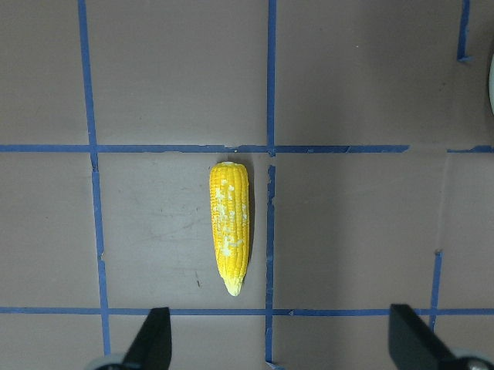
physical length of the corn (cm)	18.4
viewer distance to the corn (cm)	44.7
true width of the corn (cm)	4.7
